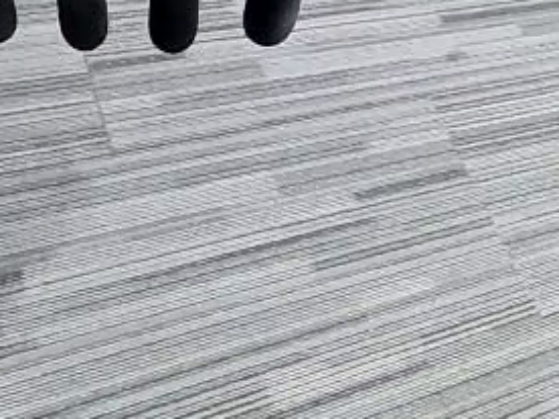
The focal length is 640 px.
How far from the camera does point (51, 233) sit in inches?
23.72

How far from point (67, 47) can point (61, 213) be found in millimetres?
202

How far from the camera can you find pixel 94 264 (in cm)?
61.1

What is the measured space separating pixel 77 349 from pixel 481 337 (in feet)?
1.452

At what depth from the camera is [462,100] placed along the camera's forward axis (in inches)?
35.64

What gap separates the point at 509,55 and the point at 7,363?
30.94 inches

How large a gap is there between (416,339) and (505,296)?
0.135m

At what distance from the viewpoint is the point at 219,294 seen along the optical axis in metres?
0.659

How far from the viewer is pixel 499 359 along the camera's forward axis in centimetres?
77.7

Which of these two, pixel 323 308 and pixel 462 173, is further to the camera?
pixel 462 173

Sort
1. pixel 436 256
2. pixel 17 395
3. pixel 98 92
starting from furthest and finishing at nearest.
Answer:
pixel 436 256 > pixel 98 92 > pixel 17 395

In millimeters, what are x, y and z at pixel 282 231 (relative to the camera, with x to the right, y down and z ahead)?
(1, 24, 715)

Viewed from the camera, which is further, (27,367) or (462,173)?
(462,173)

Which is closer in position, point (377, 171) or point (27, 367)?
point (27, 367)

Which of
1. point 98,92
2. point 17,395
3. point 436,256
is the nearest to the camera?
point 17,395

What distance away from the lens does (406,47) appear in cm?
89.9

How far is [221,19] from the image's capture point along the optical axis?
787 mm

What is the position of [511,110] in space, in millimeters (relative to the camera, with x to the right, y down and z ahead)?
(293, -133, 934)

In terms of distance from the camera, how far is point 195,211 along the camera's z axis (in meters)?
0.679

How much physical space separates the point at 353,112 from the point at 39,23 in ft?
1.292

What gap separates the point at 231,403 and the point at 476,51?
0.602 m

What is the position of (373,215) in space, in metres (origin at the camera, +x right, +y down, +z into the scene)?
(0.101, 0.006, 0.775)

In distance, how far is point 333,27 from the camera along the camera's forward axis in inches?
33.75
